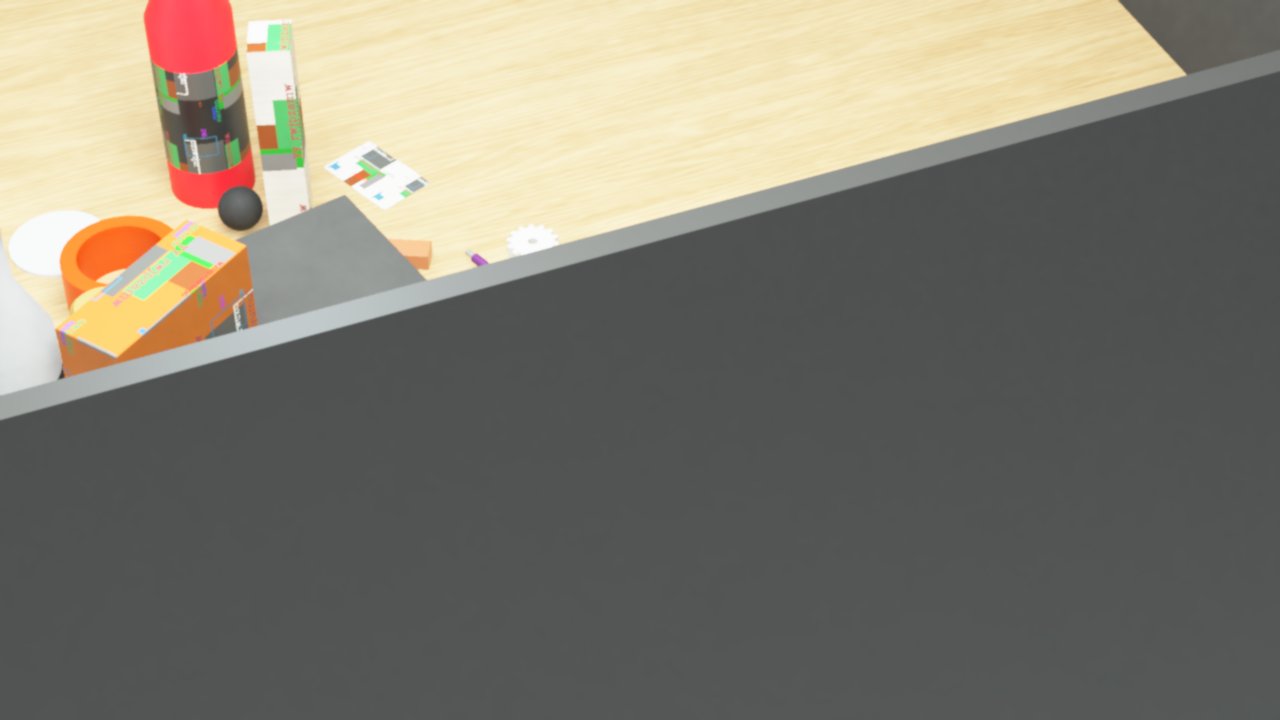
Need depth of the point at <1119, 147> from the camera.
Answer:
~1.76 metres
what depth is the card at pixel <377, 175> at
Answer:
~2.48 metres
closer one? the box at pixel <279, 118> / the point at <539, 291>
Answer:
The point at <539, 291>
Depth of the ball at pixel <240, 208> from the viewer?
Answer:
~2.40 metres
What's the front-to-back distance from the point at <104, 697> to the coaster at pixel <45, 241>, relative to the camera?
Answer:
~0.69 metres
